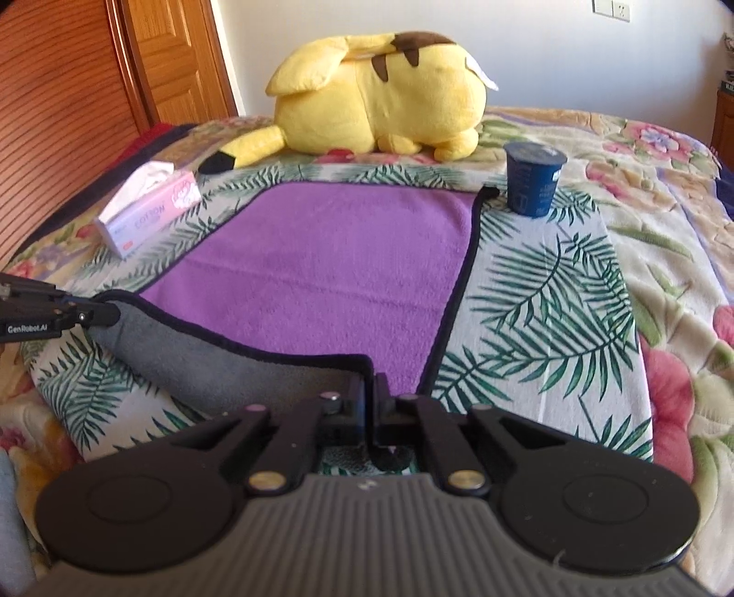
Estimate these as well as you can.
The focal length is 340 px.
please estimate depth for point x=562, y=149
0.502m

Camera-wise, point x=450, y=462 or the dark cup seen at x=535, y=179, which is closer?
point x=450, y=462

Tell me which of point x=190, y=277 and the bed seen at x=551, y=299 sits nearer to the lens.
the bed seen at x=551, y=299

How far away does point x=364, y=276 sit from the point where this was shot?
0.271m

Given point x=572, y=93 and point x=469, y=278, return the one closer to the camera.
point x=469, y=278

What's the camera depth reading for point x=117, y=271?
0.353m

